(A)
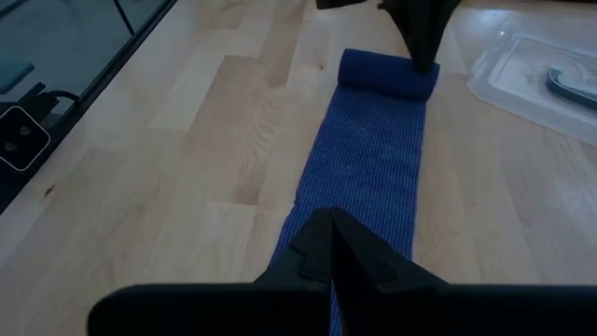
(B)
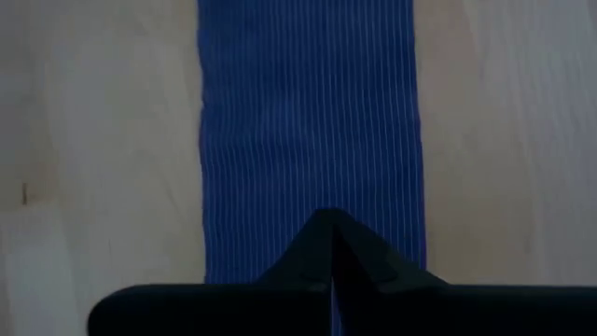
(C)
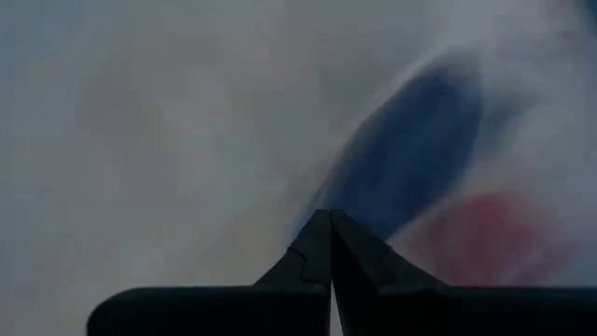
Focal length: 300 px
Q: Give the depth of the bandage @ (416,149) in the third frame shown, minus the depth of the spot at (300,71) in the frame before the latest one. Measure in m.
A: 0.046 meters
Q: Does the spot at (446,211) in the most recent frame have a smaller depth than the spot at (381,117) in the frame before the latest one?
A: No
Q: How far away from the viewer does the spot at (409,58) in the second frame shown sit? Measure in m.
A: 0.130 meters
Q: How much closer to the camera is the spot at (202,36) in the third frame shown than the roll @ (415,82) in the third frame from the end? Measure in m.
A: 0.126 meters
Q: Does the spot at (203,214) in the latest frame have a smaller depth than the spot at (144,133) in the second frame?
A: No
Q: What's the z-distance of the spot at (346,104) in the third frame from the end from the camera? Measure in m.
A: 0.332 meters
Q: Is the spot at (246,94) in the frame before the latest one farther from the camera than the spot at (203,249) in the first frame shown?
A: No
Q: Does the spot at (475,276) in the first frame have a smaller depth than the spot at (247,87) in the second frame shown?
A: No
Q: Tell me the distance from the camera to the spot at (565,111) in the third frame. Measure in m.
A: 0.187 meters
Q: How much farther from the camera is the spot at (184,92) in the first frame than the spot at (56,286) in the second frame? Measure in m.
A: 0.186 meters
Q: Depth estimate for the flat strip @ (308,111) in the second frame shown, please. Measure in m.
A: 0.139 meters
